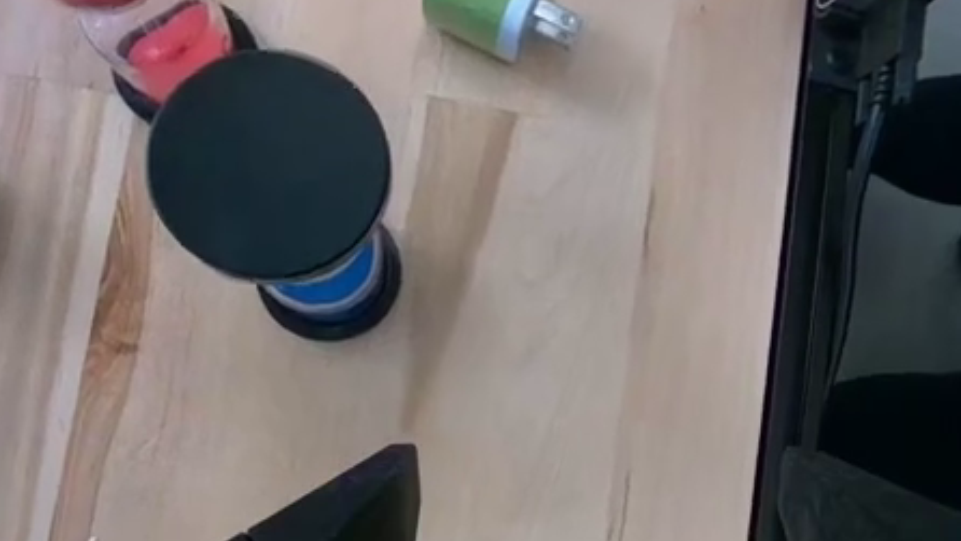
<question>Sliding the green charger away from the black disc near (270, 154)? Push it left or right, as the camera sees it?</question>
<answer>right</answer>
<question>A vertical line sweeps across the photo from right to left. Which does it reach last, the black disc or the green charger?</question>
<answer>the black disc</answer>
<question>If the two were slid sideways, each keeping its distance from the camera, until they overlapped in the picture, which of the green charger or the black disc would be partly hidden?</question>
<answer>the green charger</answer>
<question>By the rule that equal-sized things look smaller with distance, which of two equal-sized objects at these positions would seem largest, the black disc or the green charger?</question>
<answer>the black disc</answer>
